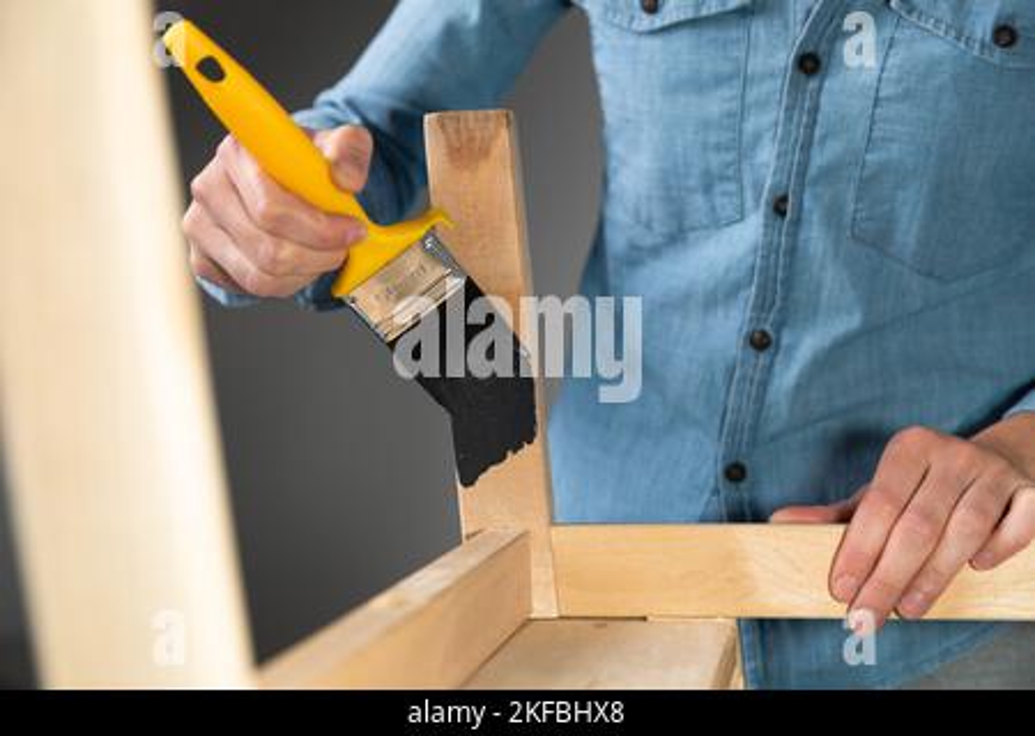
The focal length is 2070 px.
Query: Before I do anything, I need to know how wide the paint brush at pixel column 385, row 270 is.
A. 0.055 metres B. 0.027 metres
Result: A
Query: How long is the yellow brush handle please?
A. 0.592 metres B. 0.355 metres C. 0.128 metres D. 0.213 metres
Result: C
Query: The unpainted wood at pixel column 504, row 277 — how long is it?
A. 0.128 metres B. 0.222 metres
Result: B
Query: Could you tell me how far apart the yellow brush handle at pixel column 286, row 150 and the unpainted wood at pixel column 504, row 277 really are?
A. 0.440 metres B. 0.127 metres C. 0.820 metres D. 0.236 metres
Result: B
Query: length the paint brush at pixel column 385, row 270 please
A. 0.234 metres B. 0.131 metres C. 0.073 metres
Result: A
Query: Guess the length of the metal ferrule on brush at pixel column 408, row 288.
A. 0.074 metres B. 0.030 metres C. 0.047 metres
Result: C
